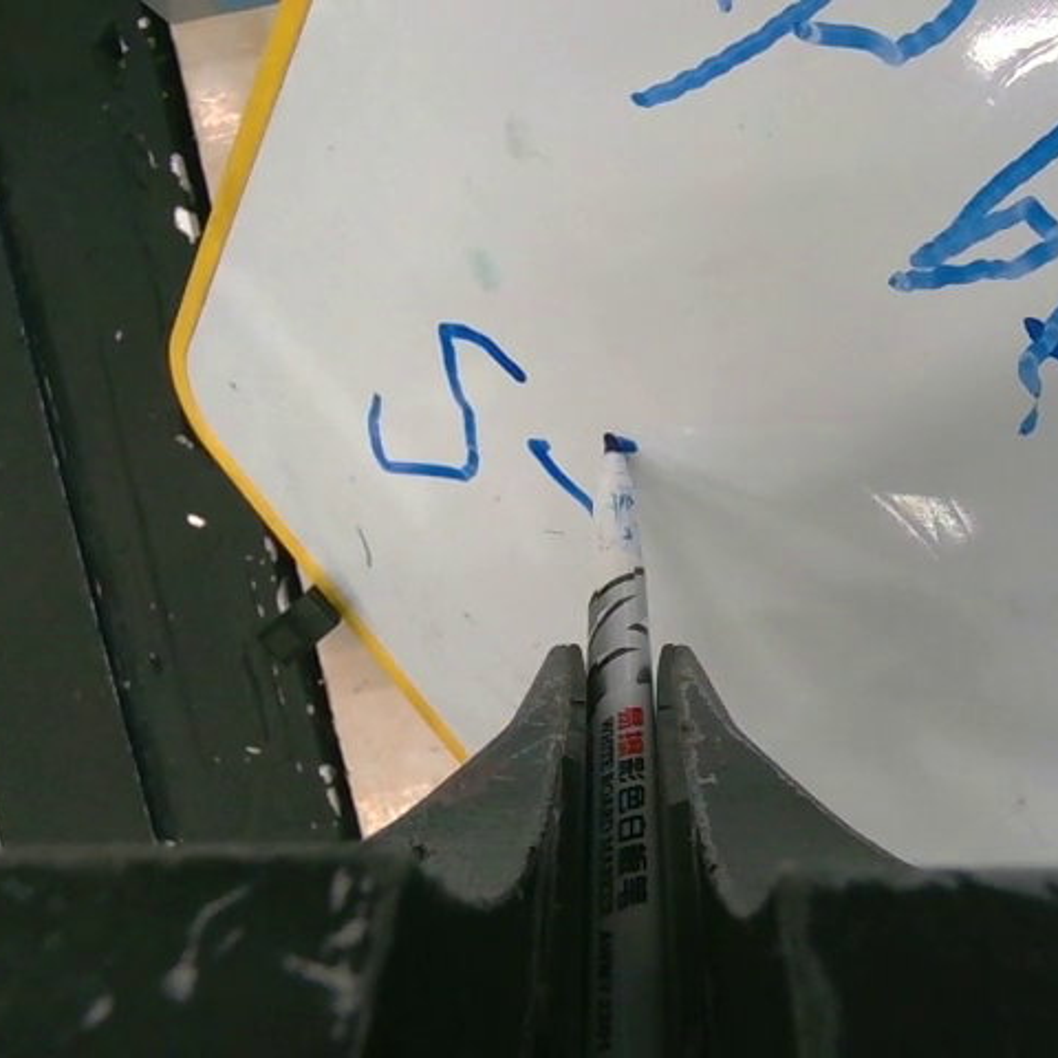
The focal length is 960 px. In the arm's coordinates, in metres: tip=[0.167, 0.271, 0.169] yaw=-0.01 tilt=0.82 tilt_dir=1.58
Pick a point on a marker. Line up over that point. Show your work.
Marker: pixel (618, 640)
Going straight down, the gripper lands at: (650, 577)
Offset right in the image ≈ -0.002 m
Offset up in the image ≈ 0.006 m, after correcting for the viewing angle (in raw pixels, the point is below the landing spot)
Image right, in the arm's axes = (cos(yaw), sin(yaw)) = (cos(-0.01), sin(-0.01)) = (1.000, -0.010)
Image up, in the arm's axes = (-sin(yaw), cos(yaw)) = (0.010, 1.000)
Move = offset right × image right + offset up × image up = -0.002 × (1.000, -0.010) + 0.006 × (0.010, 1.000) = (-0.002, 0.006) m
Goal = tip + move = (0.167, 0.271) + (-0.002, 0.006) = (0.165, 0.277) m
Distance to move = √((-0.002)² + 0.006²) = 0.006 m
Lined up already (within 0.02 m)? 0.006 < 0.02, so yes
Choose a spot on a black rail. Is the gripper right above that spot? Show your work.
Black rail: pixel (58, 441)
Going straight down, the gripper lands at: (650, 577)
Offset right in the image ≈ -0.194 m
Offset up in the image ≈ 0.042 m
Image right, in the arm's axes = (cos(yaw), sin(yaw)) = (cos(-0.01), sin(-0.01)) = (1.000, -0.010)
Image up, in the arm's axes = (-sin(yaw), cos(yaw)) = (0.010, 1.000)
Move = offset right × image right + offset up × image up = -0.194 × (1.000, -0.010) + 0.042 × (0.010, 1.000) = (-0.194, 0.044) m
Goal = tip + move = (0.167, 0.271) + (-0.194, 0.044) = (-0.027, 0.315) m
Distance to move = √((-0.194)² + 0.044²) = 0.199 m
Lined up (within 0.02 m)? 0.199 ≥ 0.02, so no
